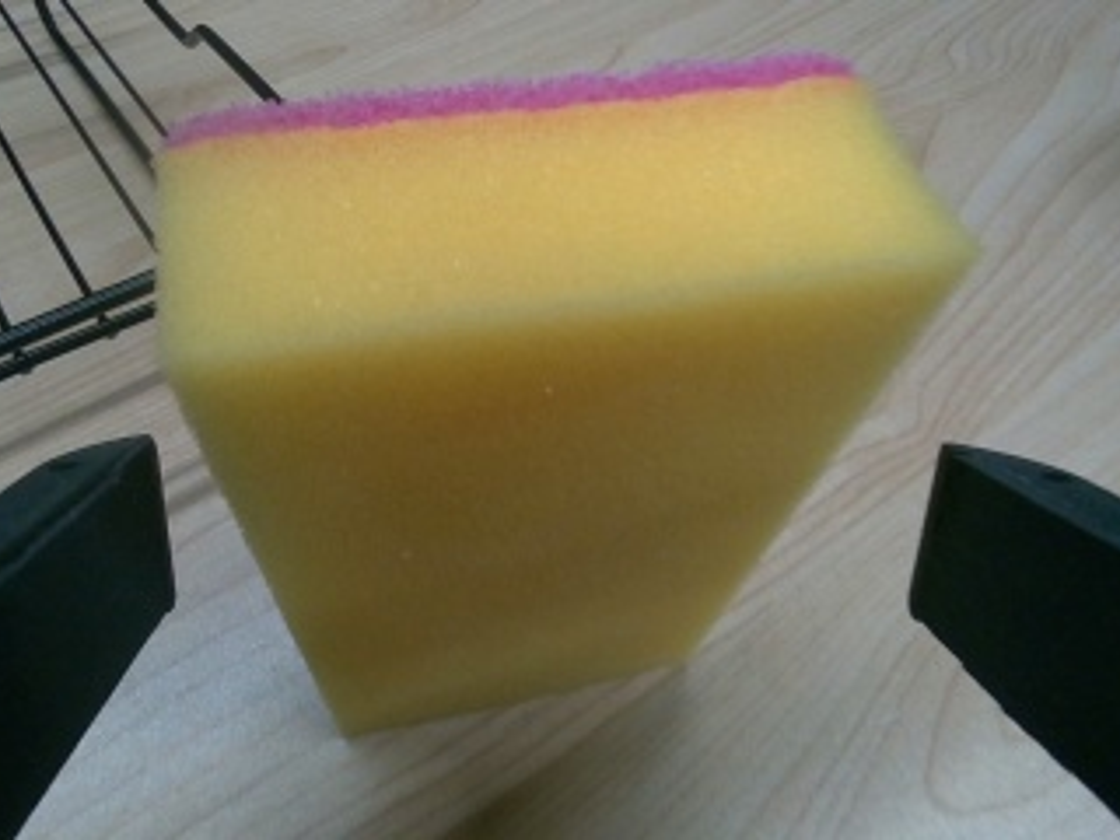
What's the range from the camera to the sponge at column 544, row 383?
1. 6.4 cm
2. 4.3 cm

1

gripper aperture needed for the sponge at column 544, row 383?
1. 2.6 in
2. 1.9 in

1

